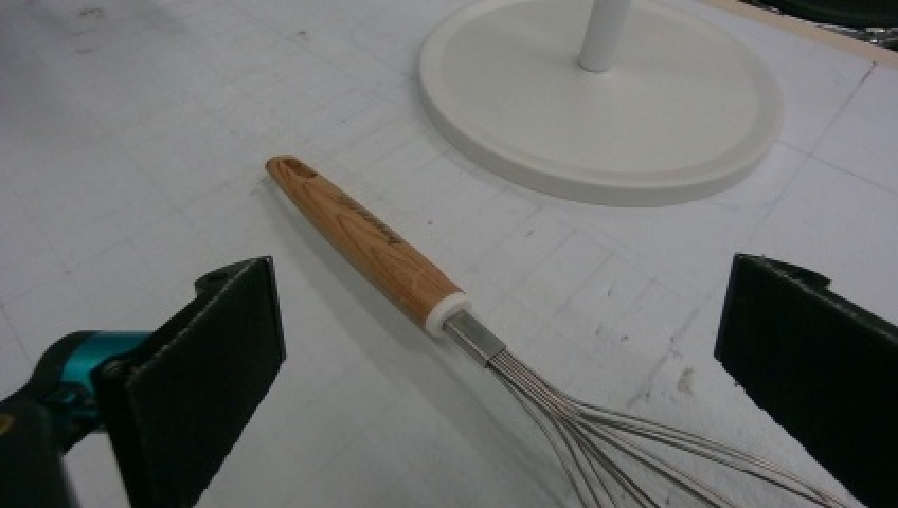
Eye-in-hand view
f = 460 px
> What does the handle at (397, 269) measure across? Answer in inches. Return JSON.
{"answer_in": 0.7}
